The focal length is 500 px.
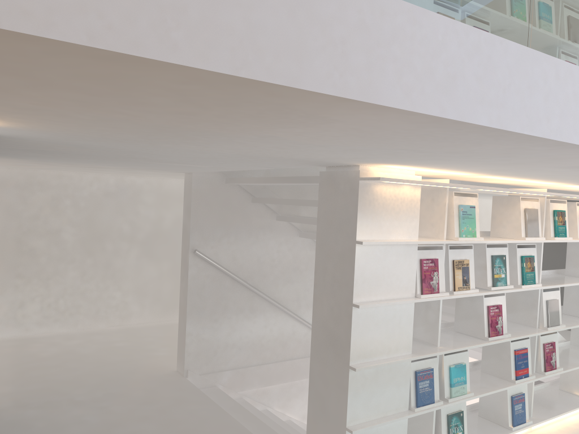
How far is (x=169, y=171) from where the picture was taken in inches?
173

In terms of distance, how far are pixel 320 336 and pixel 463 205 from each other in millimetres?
1183

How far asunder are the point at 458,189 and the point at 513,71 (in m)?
1.89

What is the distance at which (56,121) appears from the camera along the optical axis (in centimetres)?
150

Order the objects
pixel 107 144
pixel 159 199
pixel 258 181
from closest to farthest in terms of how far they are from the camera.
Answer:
1. pixel 107 144
2. pixel 258 181
3. pixel 159 199

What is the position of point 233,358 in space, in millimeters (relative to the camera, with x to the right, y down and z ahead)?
(-533, 1342, 4750)

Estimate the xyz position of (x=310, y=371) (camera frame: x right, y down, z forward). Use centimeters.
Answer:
(12, 90, 291)

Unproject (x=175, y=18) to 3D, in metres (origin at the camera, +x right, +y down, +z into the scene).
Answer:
(-0.18, -0.31, 0.77)

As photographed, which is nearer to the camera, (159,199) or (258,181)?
(258,181)

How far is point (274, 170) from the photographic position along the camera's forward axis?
15.9 feet

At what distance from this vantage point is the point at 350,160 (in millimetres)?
2389

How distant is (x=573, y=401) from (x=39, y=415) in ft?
13.5

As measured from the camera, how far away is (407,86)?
1059mm

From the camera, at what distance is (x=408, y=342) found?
113 inches

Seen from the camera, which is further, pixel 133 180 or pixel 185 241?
pixel 133 180

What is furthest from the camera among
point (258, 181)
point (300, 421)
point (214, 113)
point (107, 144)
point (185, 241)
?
point (300, 421)

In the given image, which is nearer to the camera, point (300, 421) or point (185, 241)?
point (185, 241)

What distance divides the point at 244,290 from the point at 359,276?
2326 millimetres

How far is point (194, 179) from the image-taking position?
4.43m

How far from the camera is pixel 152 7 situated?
0.75 metres

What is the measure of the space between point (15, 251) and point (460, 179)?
4.61m

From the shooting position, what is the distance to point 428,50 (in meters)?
1.09

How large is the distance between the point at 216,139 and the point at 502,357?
2771 mm
